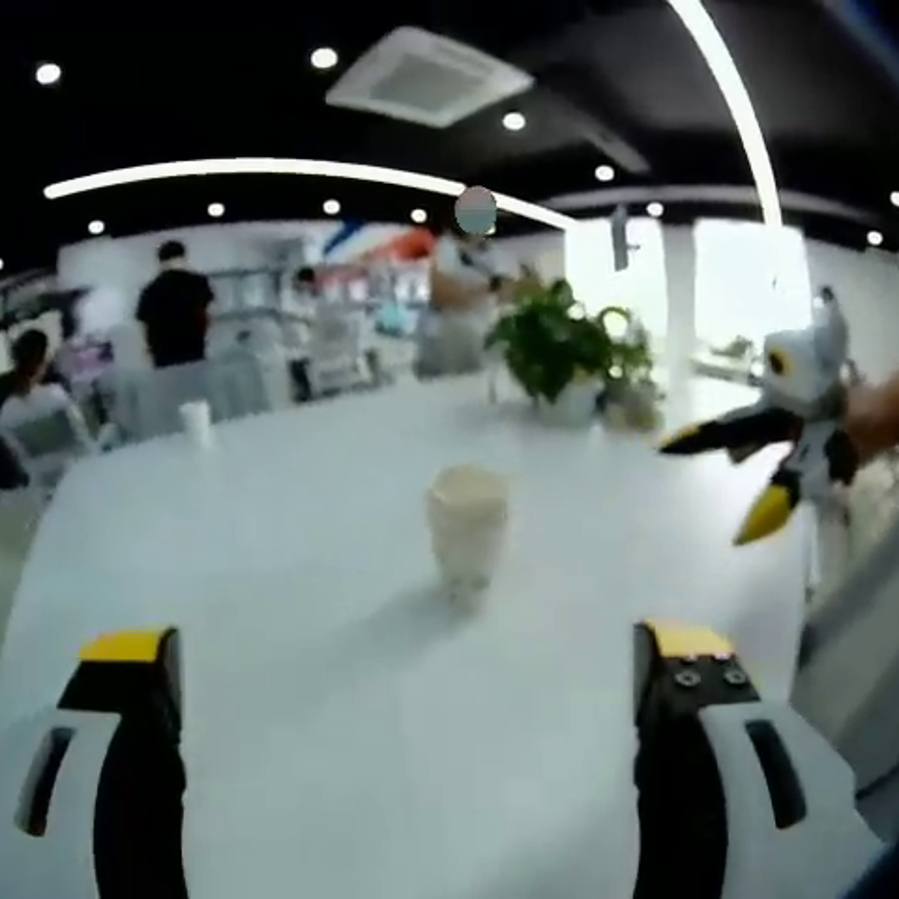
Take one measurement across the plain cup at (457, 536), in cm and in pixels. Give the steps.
True size ≈ 5.9 cm
Endpoints: (431, 536), (504, 536)
Apparent size = 504 − 431 = 73 px
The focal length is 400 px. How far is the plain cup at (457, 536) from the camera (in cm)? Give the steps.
Depth = focal length × true size ÷ apparent size = 400 × 5.9 ÷ 73 = 32.3 cm
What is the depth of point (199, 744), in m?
0.201
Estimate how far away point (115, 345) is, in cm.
229.6
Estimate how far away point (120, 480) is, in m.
0.672
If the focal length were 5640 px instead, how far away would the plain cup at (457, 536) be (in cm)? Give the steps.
Depth = focal length × true size ÷ apparent size = 5640 × 5.9 ÷ 73 = 455.8 cm
